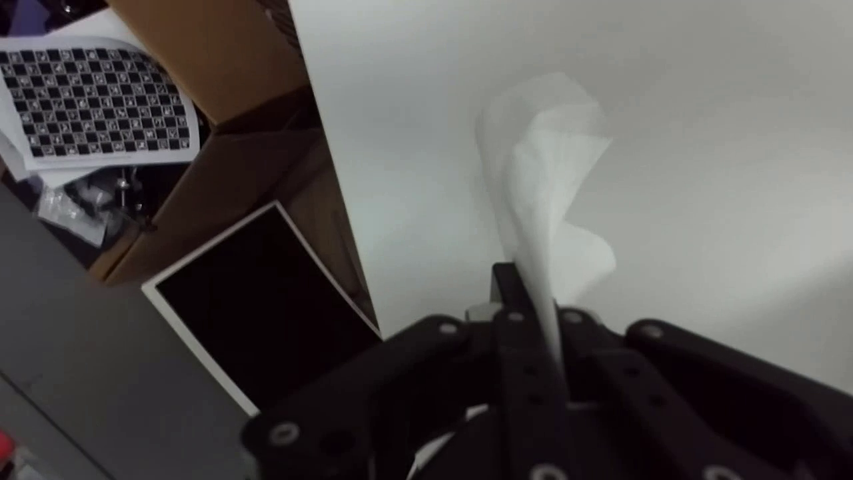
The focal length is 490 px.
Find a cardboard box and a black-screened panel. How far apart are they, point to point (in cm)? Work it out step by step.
Cardboard box: pixel (219, 61), depth ≈ 78.6 cm
Black-screened panel: pixel (266, 307), depth ≈ 122.8 cm
Difference in the image plane ≈ 46.0 cm
Depth difference = 122.8 - 78.6 = 44.2 cm
Total distance = √(difference in the image plane² + depth difference²) = √(46.0² + 44.2²) = 63.8 cm
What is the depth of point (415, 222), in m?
0.427
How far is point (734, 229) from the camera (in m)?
0.339
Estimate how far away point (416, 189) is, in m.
0.412
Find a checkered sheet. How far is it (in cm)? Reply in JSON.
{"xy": [97, 99], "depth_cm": 74.1}
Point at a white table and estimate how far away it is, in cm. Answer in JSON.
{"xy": [720, 167], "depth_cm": 32.6}
